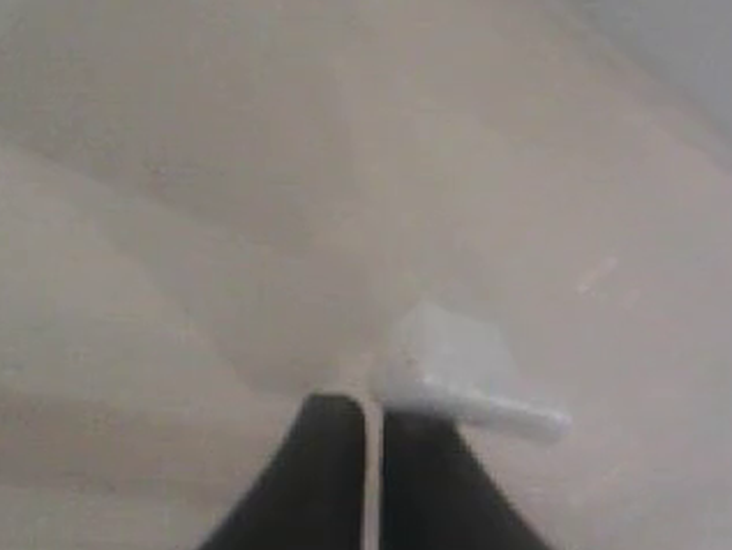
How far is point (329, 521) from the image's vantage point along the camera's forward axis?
9.0cm

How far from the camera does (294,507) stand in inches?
3.59

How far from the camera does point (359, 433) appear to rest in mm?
107

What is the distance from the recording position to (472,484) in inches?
3.80
